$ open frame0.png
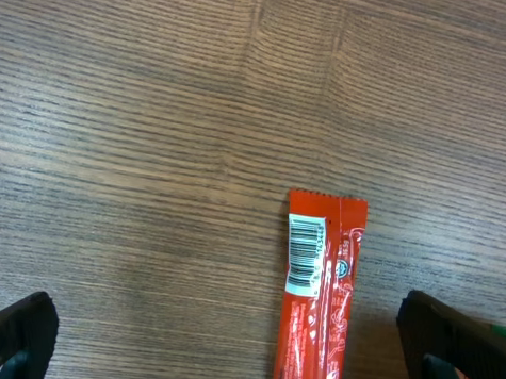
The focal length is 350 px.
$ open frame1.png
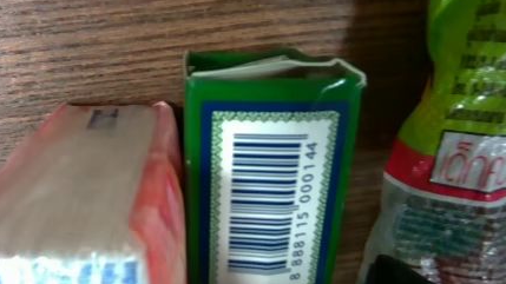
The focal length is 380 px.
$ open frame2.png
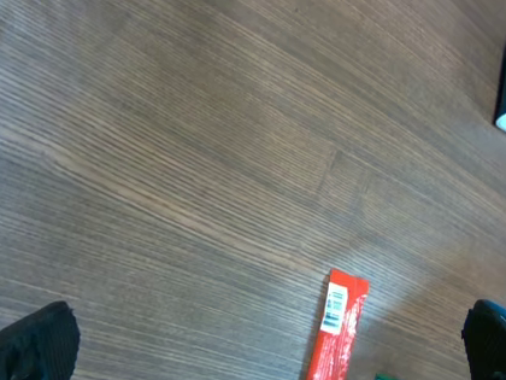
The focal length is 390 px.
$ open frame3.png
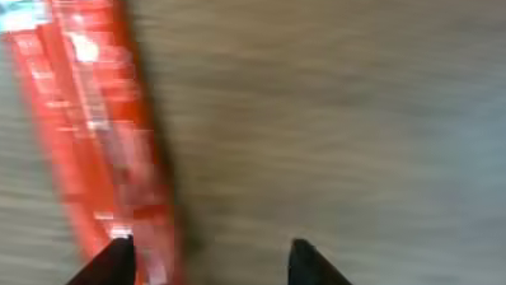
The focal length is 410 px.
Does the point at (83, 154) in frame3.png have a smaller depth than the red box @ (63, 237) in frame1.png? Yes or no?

No

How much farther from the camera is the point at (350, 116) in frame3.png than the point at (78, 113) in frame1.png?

4 centimetres

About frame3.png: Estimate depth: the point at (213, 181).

12 centimetres

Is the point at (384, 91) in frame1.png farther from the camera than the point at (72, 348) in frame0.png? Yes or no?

No

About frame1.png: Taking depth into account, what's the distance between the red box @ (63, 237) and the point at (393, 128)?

8 centimetres

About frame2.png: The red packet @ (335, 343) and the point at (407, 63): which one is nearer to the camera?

The red packet @ (335, 343)

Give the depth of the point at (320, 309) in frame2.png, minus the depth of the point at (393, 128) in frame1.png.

18 centimetres

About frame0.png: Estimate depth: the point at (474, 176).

17 centimetres

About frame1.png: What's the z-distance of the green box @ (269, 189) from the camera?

7 centimetres

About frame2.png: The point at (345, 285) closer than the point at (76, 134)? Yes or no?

No

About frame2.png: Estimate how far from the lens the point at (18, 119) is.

21 centimetres

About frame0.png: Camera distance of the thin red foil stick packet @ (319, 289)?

14 centimetres

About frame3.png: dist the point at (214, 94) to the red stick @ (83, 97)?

3 centimetres

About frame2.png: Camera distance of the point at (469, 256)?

34 centimetres

